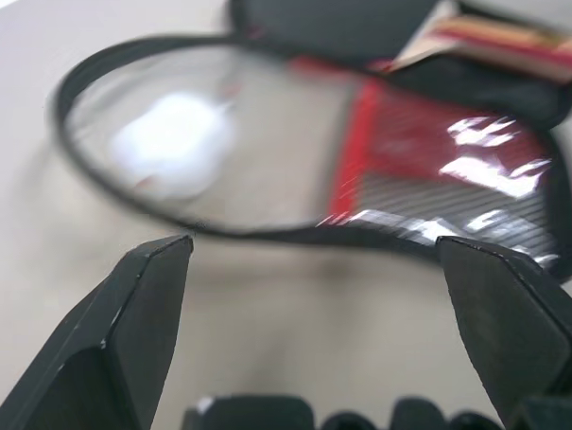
**Question:** I'm trying to tell which is farther from the camera, the spot at pixel <434, 6> or the spot at pixel <355, 167>.
**Answer:** spot at pixel <434, 6>

**Question:** Let me know the depth of the spot at pixel <517, 192>. Use cm.
**Answer:** 19.9

**Question:** how far away is the spot at pixel <113, 308> from the camera in this shot
Use cm.
**Answer:** 6.3

